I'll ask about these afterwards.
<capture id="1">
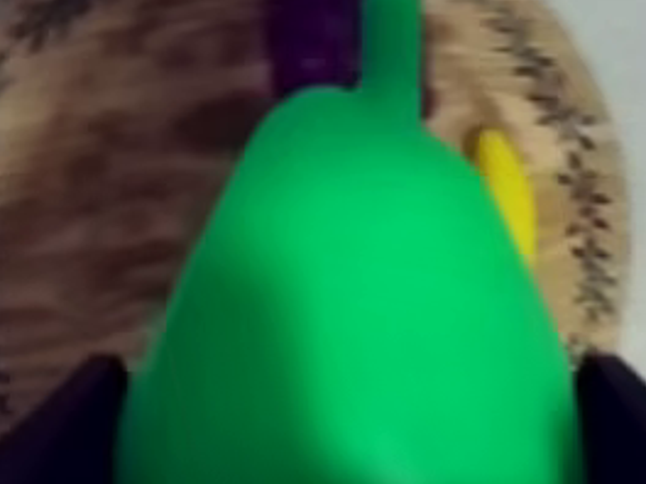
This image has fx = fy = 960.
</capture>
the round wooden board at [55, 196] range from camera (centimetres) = 36.9
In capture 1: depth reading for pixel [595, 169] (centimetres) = 40.9
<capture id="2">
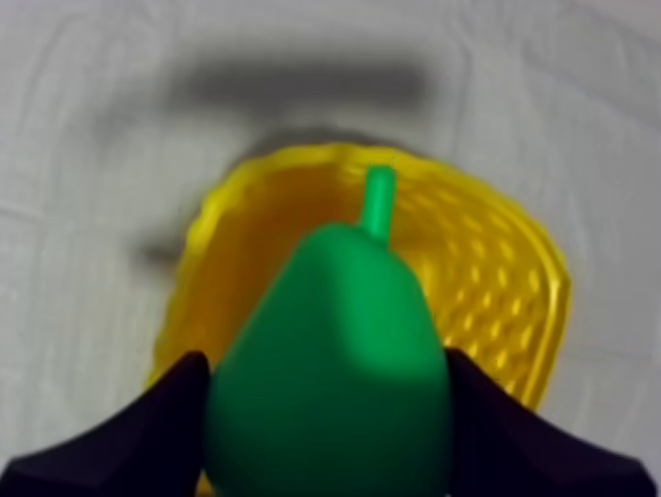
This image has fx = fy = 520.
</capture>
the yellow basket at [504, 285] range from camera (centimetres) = 26.3
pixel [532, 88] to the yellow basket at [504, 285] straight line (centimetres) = 14.9
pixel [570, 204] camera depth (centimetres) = 33.1
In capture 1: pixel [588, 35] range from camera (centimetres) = 42.0
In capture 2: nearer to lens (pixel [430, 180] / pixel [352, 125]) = pixel [430, 180]
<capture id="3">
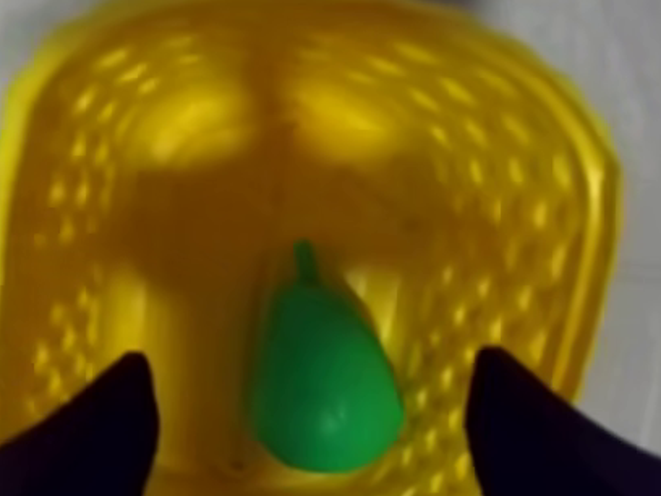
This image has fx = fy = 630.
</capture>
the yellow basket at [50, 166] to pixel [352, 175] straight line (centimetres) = 12.5
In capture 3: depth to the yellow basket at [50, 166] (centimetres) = 16.8
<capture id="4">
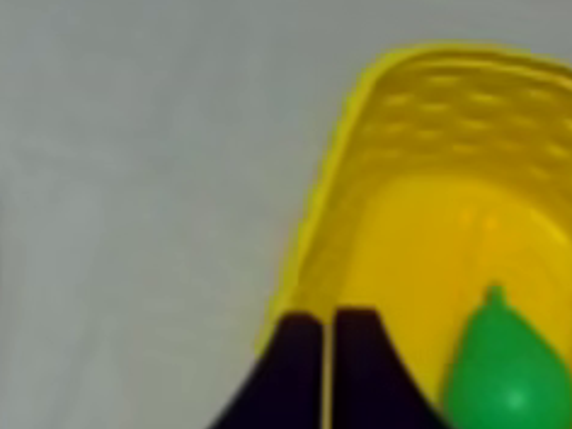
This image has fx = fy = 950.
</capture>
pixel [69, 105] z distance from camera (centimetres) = 50.3
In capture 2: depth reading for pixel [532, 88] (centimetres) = 32.1
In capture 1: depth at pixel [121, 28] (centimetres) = 37.3
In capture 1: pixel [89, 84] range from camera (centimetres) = 37.1
